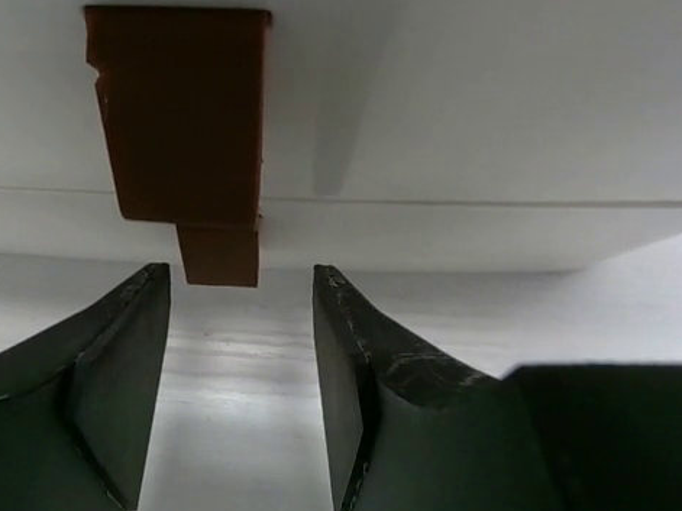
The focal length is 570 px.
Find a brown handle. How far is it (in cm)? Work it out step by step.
Pixel: (187, 109)
Opposite edges: (105, 143), (260, 147)
Size in pixels = √((260 - 105)² + (147 - 143)²) = 155 px
Actual size ≈ 2.0 cm
Depth = focal length × actual size / size in pixels = 570 × 2.0 / 155 = 7.4 cm
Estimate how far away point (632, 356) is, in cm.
18.4
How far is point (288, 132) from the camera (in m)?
0.10
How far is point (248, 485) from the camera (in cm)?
17.3
